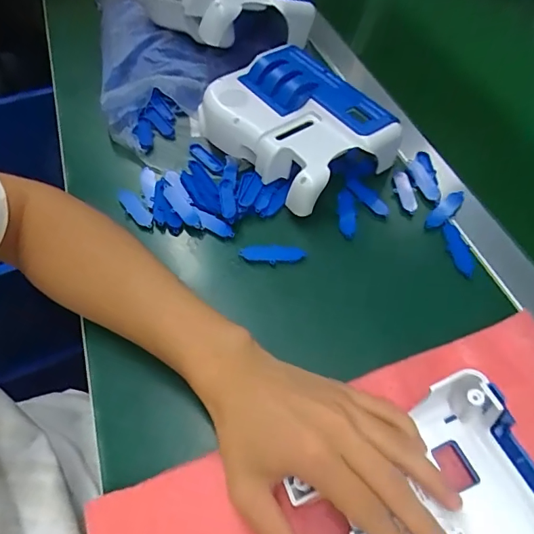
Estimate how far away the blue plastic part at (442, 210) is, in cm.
39.8
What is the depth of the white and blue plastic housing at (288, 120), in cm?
42.2
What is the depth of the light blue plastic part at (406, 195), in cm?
41.6
